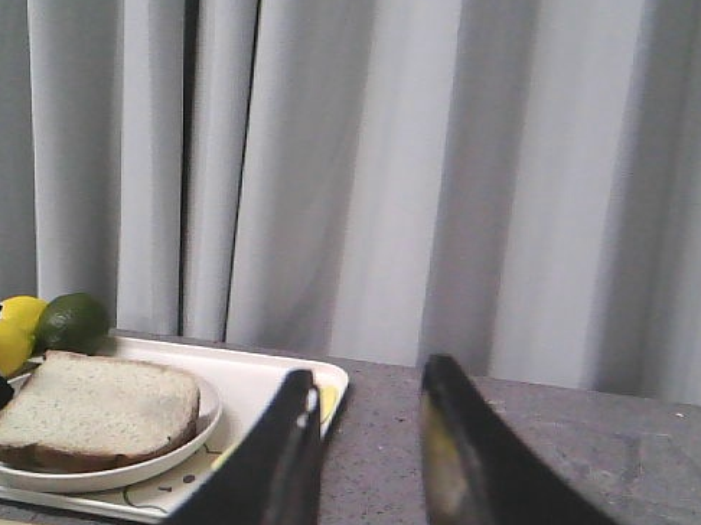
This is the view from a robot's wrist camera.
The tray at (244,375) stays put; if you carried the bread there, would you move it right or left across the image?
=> right
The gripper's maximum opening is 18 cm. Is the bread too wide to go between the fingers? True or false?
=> false
